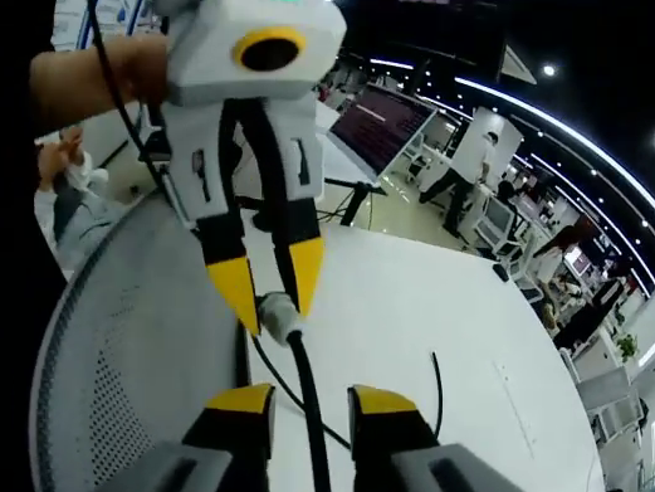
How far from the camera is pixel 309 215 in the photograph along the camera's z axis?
14.0cm

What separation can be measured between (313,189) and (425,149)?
4.976 meters

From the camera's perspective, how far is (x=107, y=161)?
1926 mm

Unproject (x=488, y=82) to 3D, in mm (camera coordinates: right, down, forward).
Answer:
(3189, -3317, 3796)

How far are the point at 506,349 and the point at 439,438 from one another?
416mm

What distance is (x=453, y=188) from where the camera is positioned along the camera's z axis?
3.818 m

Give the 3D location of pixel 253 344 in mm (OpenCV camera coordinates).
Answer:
(-105, 138, 347)

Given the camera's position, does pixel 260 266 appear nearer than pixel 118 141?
Yes

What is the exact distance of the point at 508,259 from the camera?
2475 mm

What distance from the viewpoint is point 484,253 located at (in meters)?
2.822

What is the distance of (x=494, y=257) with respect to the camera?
2.608 metres

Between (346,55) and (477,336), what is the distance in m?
6.346

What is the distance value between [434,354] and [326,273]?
27.6 centimetres

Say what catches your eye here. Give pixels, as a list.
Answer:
- thin black cable (312, 409)

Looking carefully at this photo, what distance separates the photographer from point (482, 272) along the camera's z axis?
90.6 centimetres

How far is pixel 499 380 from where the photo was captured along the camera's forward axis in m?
0.474

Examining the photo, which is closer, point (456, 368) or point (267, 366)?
point (267, 366)

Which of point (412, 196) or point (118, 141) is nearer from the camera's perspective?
point (118, 141)
